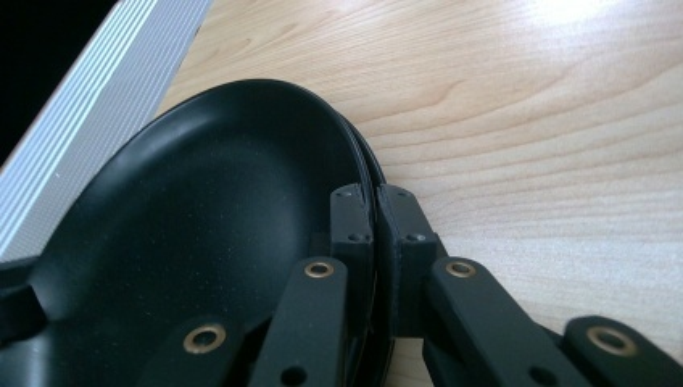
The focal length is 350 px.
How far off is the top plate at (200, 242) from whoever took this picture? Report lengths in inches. 7 in.
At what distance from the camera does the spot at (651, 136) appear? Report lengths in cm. 13 cm.
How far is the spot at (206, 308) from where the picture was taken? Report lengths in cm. 17 cm.
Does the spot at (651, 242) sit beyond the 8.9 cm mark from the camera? Yes.
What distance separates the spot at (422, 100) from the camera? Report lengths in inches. 7 in.
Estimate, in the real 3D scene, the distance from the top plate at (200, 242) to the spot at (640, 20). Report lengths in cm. 23 cm.
